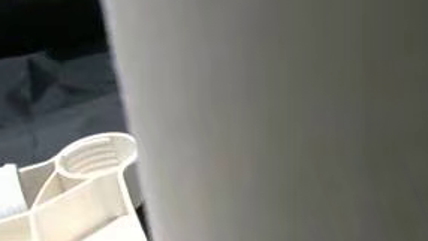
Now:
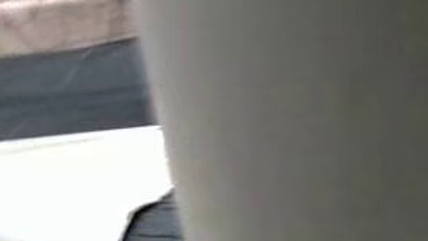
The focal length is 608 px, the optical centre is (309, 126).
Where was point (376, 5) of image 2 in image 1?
out of view
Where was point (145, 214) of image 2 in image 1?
on the gripper
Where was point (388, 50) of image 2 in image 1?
out of view
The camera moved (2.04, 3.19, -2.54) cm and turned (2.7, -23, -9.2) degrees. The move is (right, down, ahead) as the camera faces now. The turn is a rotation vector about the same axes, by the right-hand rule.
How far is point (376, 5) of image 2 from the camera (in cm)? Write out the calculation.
Match in image 1: out of view, so can't triangulate
Estimated depth ≈ 4.0 cm
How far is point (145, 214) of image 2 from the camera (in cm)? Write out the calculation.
Match in image 1: it moves with the camera, so can't triangulate
Estimated depth ≈ 7.8 cm
